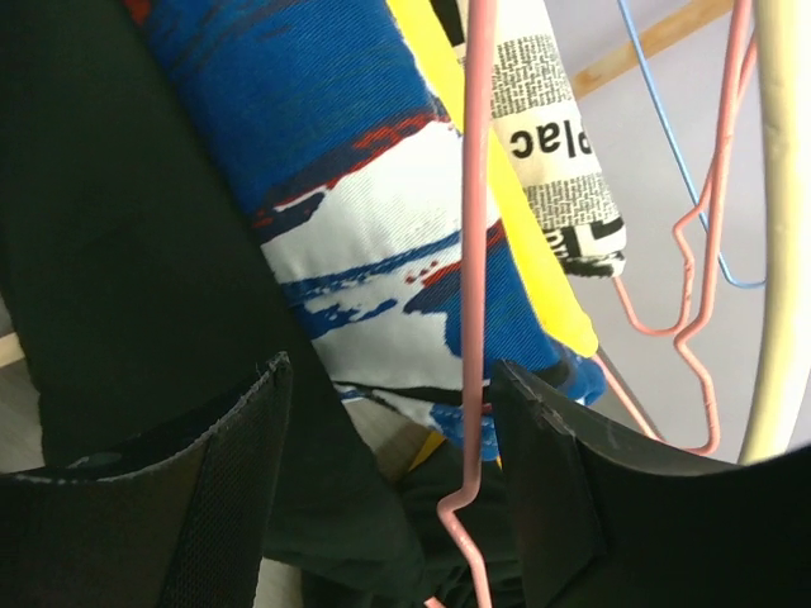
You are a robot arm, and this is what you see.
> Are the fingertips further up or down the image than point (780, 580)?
Up
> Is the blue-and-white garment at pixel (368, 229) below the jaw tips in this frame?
No
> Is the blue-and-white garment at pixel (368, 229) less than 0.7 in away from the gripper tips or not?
No
